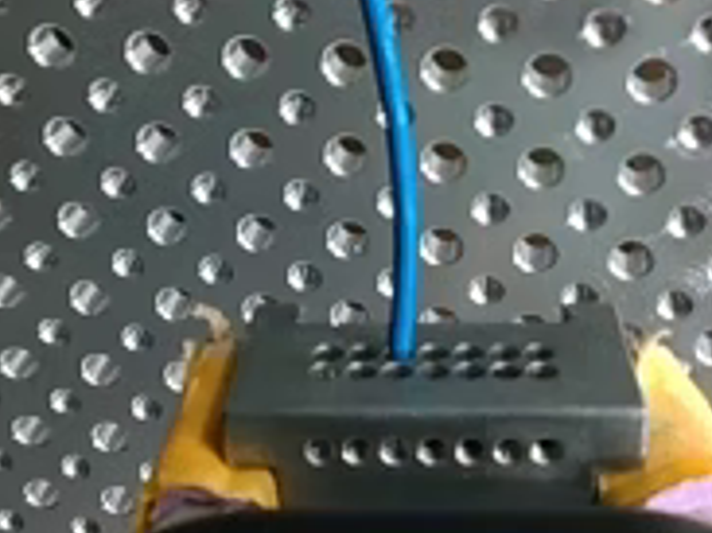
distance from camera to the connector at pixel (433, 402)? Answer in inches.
4.8 inches.
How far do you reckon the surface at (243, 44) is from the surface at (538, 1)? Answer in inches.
2.4 inches.
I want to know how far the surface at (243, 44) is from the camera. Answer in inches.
9.3 inches.
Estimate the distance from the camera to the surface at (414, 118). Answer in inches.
9.3 inches.
